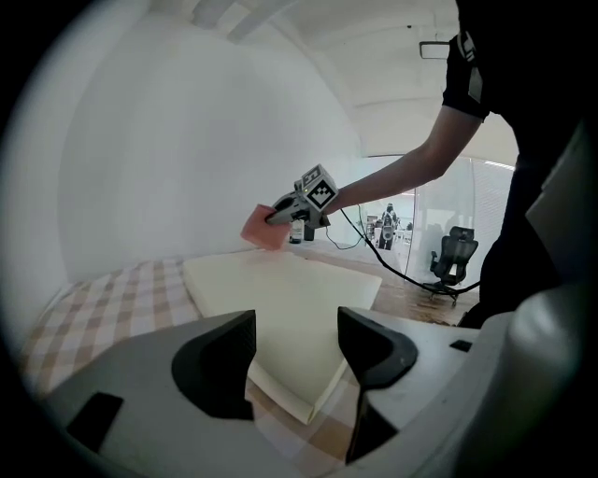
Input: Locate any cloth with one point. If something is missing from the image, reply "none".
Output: [263, 228]
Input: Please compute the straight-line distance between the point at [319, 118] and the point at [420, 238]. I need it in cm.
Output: Roughly 255.2 cm.
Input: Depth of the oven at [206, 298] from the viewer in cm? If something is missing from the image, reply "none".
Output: none
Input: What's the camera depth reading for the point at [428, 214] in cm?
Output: Roughly 201.1 cm.
